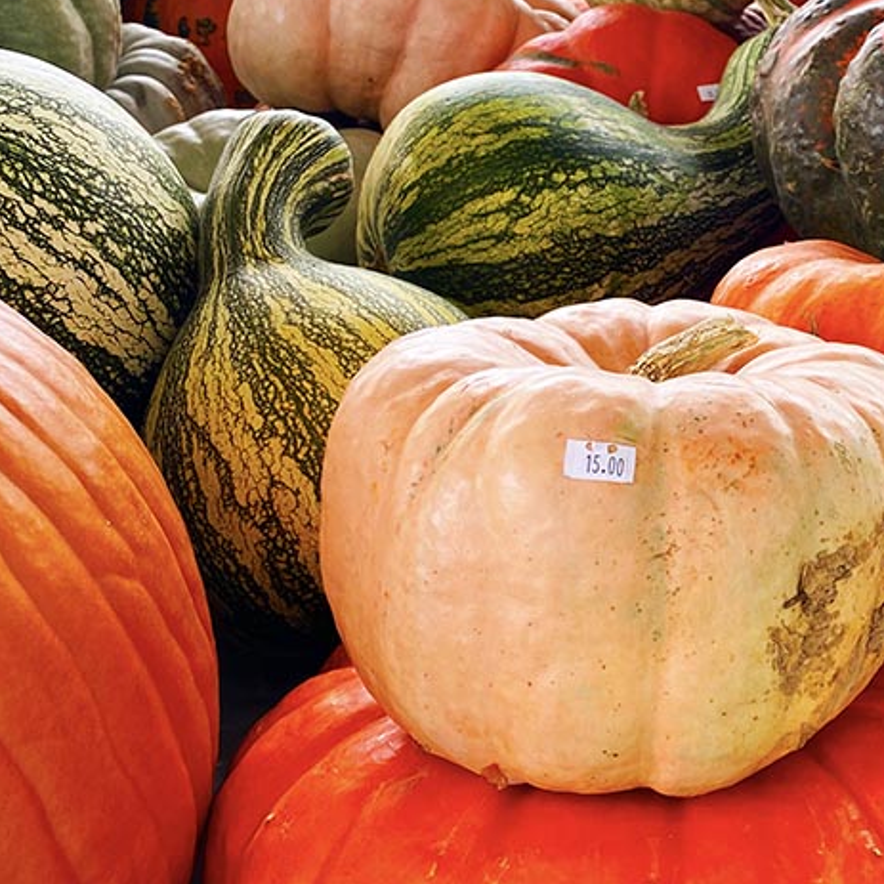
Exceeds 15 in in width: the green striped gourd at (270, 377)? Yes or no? No.
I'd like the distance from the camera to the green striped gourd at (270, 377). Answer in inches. Approximately 49.5 in.
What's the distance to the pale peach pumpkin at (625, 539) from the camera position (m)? Depth: 0.933 m.
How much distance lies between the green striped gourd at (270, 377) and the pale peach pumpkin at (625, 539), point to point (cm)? I'd say 40.0 cm.
